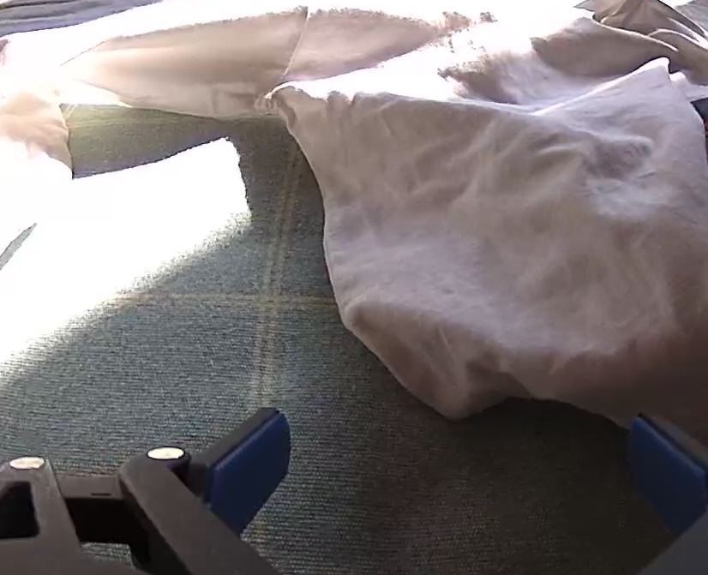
Say whether the surface at column 609, row 296 is located less than 90mm from the camera that shot this. (Y/N) Answer: N
Find the distance between the surface at column 378, row 334 and the camera. Report lengths in millimeters. Roughly is fine. Leave out the unit. Answer: 209
Depth-wise, the surface at column 351, row 143 or the surface at column 87, row 322: which comes first? Answer: surface at column 87, row 322
Depth estimate for the surface at column 192, row 225, please. Report lengths in millimeters. Roughly is fine. Leave out the unit. Answer: 276
How far from the surface at column 87, row 322 is the surface at column 609, row 296? Report lengths in millimeters. Roughly is fine. Leave out the unit. Answer: 187
How far into the scene is the surface at column 348, row 276, counting from the camera? Report lengths in millimeters. Roughly is fine. Leave out the unit. Answer: 235
dist the surface at column 348, row 276 to the surface at column 378, row 334? Report lengths in millimeters. Roughly is fine. Leave out the unit. Answer: 34
Say the depth of the surface at column 53, row 374. Report lengths in millimeters. Roughly is fine. Leave out the unit. Answer: 213
